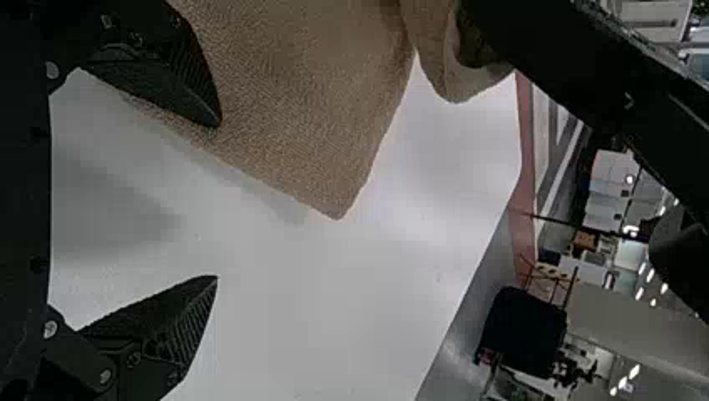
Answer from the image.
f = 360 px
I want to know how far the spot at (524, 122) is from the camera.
144.2 inches
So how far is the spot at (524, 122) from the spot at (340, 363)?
150.9 inches
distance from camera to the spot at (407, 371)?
20.8 inches
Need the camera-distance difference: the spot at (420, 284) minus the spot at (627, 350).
-186.1 inches
